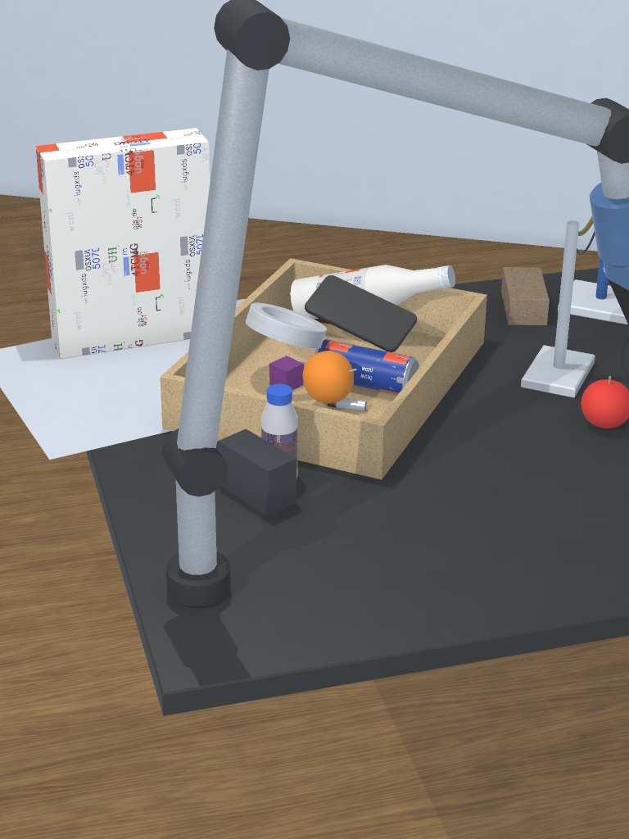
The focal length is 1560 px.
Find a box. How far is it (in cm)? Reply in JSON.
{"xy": [123, 238], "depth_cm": 210.2}
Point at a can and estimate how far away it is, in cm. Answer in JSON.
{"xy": [375, 366], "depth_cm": 204.7}
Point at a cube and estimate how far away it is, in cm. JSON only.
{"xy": [287, 372], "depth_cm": 205.6}
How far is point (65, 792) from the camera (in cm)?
253.5
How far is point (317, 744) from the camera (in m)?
2.64
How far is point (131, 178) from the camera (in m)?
2.06
